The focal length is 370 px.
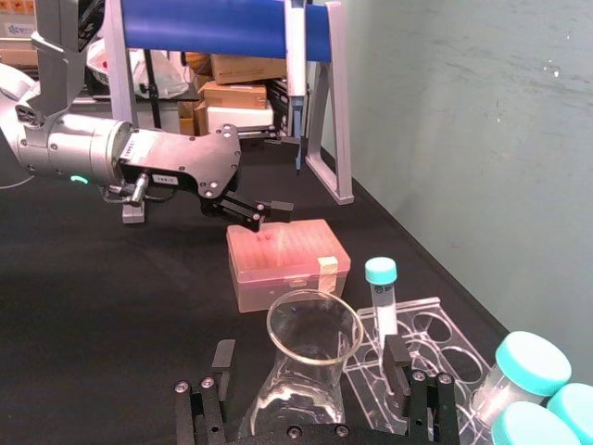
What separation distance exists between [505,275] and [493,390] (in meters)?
0.693

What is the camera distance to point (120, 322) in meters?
0.343

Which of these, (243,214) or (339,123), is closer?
(243,214)

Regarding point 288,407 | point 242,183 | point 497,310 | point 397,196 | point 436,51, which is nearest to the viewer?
point 288,407

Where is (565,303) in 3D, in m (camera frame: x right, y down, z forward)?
(0.517, 0.152, 0.690)

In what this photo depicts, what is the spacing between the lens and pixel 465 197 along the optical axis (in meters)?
0.890

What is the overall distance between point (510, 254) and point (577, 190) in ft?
0.644

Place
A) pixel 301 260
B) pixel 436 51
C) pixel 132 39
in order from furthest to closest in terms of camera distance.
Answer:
pixel 436 51 > pixel 132 39 > pixel 301 260

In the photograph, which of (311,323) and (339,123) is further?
(339,123)

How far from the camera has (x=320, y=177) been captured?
634 mm

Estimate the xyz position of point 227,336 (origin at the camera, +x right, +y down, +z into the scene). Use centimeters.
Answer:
(-6.3, 10.5, 34.2)

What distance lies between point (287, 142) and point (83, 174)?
0.573 ft

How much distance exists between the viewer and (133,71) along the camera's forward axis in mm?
1142

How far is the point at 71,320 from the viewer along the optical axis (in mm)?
340

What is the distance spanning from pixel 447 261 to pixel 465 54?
1.692ft

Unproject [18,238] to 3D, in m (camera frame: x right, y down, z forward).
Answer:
(-0.332, 0.018, 0.433)

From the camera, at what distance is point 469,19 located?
0.819 metres

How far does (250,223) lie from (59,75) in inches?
6.48

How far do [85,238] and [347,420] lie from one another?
363 millimetres

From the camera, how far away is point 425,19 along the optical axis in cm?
94.4

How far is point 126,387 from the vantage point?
290 mm

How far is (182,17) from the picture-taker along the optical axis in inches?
16.62

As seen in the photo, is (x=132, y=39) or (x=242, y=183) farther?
(x=242, y=183)
